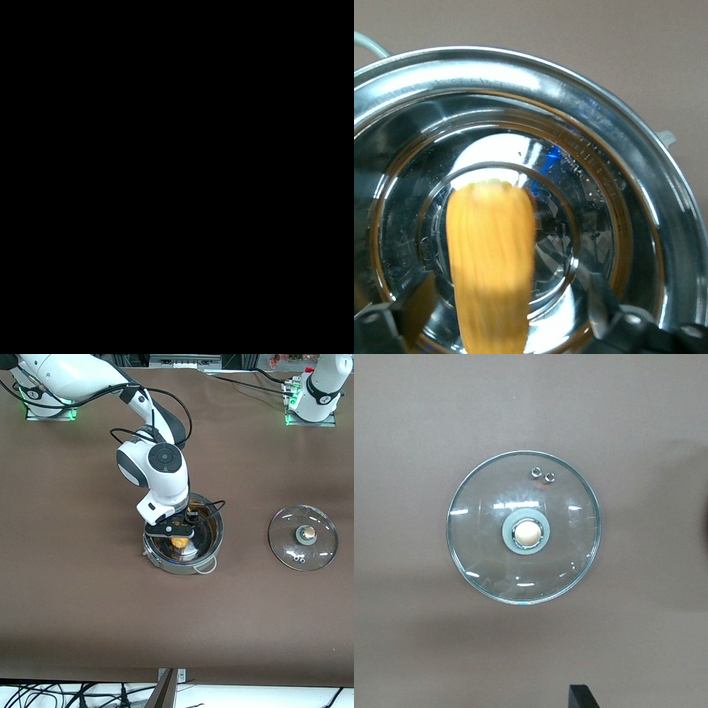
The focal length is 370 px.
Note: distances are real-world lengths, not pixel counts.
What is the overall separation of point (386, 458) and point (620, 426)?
1.159 feet

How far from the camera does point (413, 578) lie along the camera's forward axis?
56.3cm

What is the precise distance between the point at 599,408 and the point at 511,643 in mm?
389

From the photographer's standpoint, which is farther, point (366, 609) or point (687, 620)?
point (687, 620)

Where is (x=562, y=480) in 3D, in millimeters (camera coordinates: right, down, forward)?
(45, -75, 578)

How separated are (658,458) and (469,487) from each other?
0.292 meters

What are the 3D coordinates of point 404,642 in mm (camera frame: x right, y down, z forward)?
(-207, 183, 573)

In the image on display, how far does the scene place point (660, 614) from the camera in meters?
0.627

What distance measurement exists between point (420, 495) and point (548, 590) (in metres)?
0.251

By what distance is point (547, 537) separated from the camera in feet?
1.846

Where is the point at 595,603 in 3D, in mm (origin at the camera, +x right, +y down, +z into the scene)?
(103, 119, 610)

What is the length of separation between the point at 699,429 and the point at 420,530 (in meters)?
0.451

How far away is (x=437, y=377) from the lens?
534 millimetres

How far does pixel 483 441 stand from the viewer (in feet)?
1.817

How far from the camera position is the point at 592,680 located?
626 mm

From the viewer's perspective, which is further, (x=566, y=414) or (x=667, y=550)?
(x=667, y=550)

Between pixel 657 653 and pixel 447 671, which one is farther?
pixel 657 653

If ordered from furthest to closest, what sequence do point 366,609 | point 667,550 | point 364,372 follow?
point 667,550 > point 366,609 > point 364,372

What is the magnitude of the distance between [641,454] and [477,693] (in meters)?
0.466

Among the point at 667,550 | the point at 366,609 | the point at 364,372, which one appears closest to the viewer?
the point at 364,372

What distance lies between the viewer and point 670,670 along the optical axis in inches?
25.30

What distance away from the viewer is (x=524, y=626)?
0.598 metres

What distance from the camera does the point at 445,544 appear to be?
0.565 m
